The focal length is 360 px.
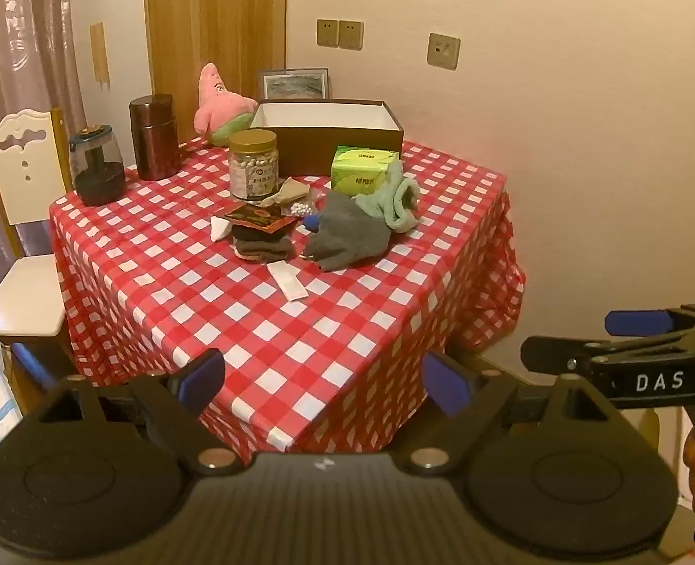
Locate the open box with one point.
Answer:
(334,140)

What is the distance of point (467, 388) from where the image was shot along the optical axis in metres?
0.099

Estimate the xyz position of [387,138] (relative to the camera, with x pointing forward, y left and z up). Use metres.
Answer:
(0.744, -0.089, 0.312)

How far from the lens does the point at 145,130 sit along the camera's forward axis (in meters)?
0.675

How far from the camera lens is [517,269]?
0.983m

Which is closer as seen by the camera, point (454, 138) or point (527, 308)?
point (454, 138)

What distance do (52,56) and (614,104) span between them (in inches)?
78.72

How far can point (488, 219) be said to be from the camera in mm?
791

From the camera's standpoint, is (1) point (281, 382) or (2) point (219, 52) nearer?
(1) point (281, 382)

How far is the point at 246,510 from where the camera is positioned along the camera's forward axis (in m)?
0.047

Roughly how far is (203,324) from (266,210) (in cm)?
27.1

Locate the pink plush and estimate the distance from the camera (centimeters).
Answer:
[222,104], 83.1 centimeters

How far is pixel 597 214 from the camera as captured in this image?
0.775 meters

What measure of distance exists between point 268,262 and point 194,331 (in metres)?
0.171

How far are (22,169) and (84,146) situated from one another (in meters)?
0.595

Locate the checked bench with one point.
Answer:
[256,328]

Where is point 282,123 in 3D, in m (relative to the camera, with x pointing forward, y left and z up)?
(0.927, 0.176, 0.441)

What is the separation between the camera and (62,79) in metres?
1.028

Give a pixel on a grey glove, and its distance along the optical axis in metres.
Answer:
[351,240], 0.574 metres

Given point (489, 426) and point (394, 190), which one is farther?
point (394, 190)

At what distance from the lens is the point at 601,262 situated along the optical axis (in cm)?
82.5
